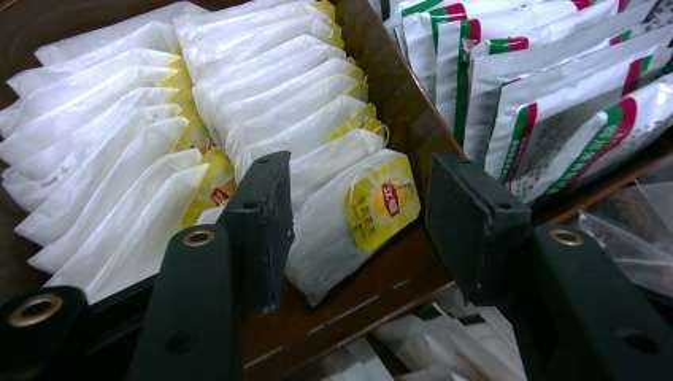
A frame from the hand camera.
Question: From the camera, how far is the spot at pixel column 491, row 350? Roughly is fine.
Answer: 9 cm

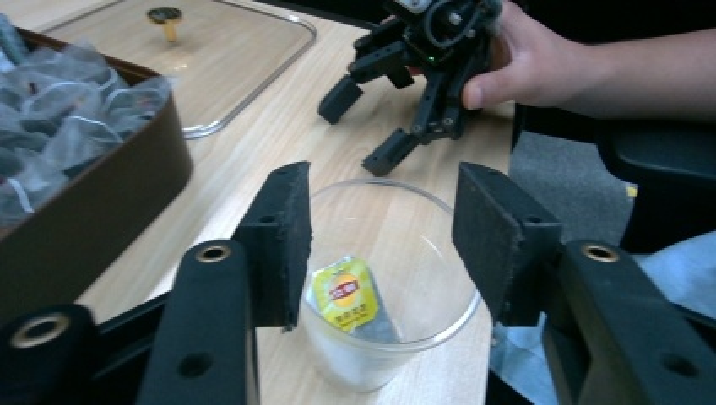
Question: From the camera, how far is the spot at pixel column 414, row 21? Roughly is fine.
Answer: 23 cm

